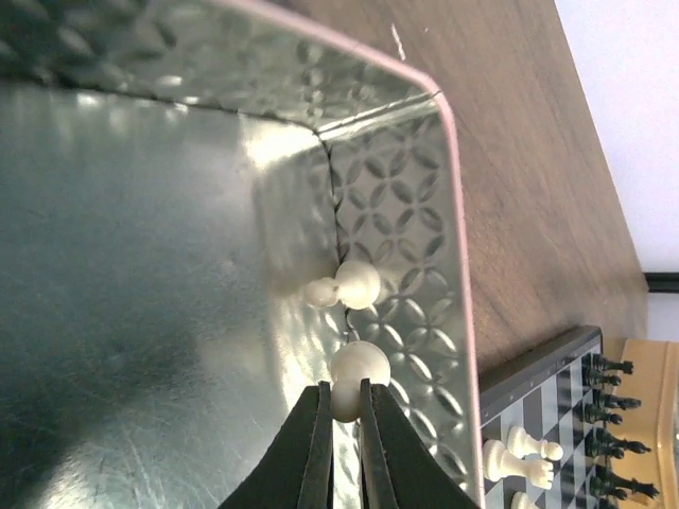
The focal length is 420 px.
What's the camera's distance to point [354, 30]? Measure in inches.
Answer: 6in
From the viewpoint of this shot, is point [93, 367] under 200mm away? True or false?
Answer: true
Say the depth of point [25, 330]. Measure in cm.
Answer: 8cm
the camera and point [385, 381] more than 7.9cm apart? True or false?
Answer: true
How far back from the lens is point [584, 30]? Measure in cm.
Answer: 41cm
